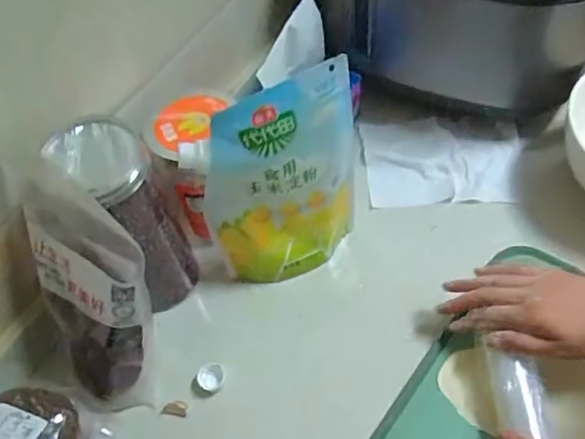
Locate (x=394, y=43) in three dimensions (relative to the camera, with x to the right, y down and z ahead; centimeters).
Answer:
(11.0, -18.3, 62.4)

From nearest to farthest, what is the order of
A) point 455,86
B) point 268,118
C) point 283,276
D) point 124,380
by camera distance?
1. point 268,118
2. point 124,380
3. point 283,276
4. point 455,86

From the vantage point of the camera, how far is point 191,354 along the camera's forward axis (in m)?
0.518

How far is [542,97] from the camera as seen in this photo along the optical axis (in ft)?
2.019

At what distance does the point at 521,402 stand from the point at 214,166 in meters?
0.312

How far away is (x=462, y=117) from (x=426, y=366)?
0.302 metres

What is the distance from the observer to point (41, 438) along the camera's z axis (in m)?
0.433

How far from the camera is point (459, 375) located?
470 mm

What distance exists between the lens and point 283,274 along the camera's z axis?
56.3cm

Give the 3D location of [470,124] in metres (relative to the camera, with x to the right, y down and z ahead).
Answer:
(0.203, -0.105, 0.647)

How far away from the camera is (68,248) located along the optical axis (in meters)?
0.420

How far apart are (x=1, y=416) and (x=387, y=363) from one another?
0.336 metres

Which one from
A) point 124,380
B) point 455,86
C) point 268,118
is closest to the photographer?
point 268,118

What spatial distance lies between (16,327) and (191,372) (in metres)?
0.165

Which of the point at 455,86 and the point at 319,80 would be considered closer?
the point at 319,80

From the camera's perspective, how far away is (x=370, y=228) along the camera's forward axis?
0.600 m

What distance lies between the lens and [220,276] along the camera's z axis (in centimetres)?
58.1

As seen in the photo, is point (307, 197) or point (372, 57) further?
point (372, 57)

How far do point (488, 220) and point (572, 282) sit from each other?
164mm

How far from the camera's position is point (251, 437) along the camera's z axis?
48.2 centimetres

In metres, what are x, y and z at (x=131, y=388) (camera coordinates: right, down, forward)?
(-0.148, 0.157, 0.501)

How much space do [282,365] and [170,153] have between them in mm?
221

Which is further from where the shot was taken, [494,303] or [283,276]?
[283,276]
